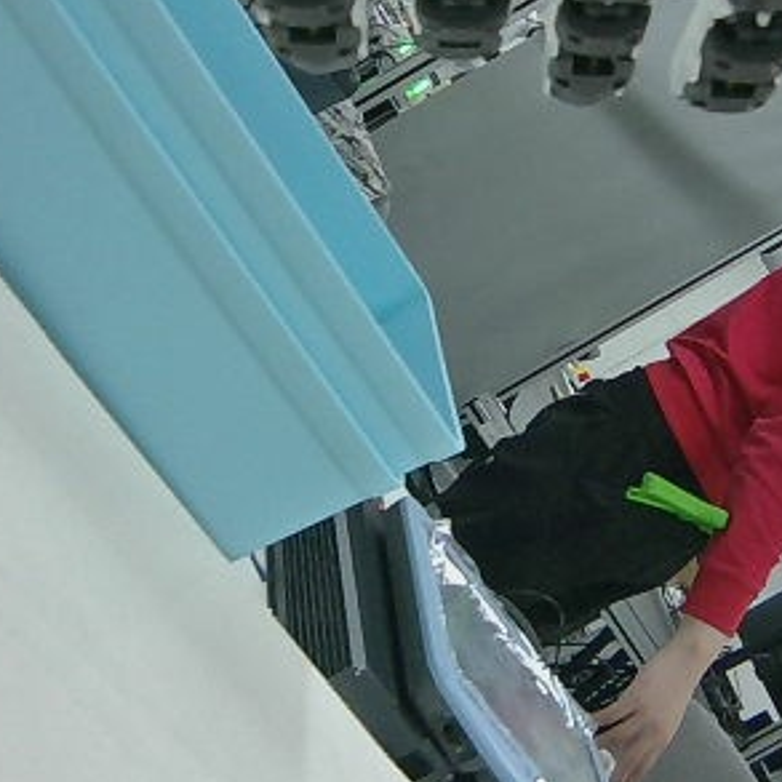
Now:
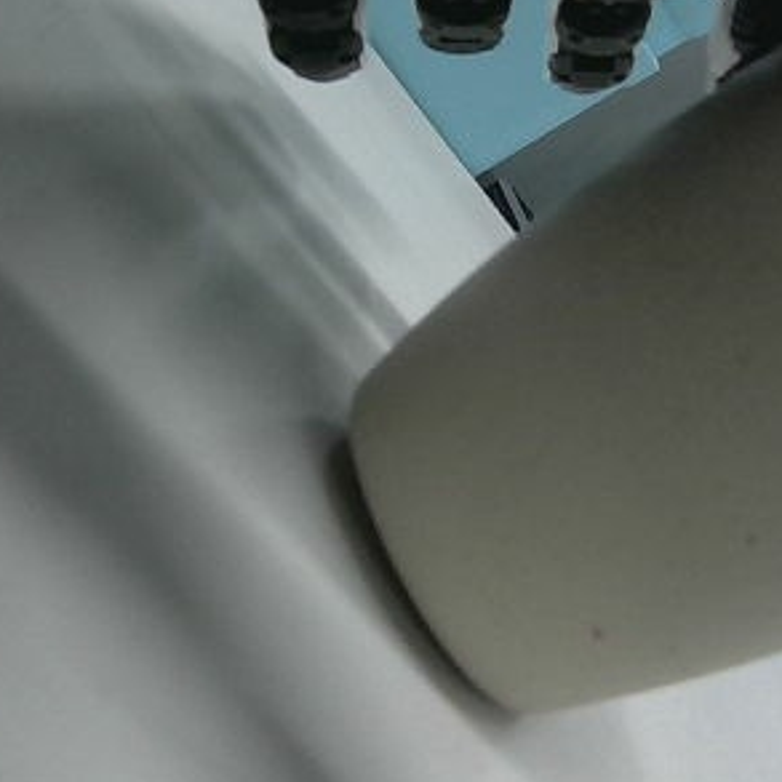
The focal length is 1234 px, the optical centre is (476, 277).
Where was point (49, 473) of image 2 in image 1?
out of view
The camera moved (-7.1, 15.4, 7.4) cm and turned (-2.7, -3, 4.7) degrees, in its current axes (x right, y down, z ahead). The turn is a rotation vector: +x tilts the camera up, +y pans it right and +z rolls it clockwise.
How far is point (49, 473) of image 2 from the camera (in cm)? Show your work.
Same point in image 1: out of view, so can't triangulate
Depth ≈ 10.9 cm
